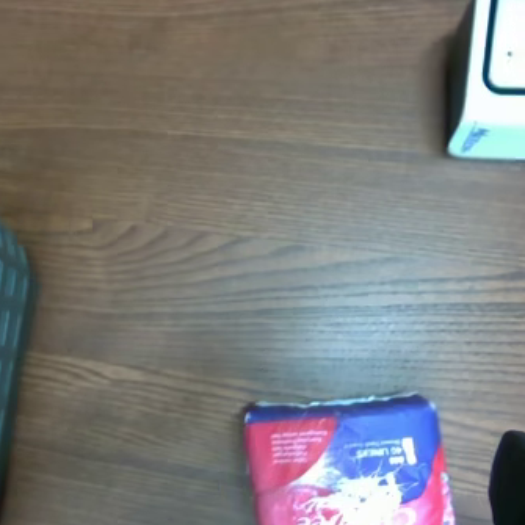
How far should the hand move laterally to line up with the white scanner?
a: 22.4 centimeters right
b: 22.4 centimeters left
a
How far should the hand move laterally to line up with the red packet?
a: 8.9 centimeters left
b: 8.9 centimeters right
b
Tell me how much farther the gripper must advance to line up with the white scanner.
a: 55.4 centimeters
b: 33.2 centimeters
b
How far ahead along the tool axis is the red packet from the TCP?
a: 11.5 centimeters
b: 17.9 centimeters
b
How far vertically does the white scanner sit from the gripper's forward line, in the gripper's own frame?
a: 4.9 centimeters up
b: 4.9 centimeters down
a
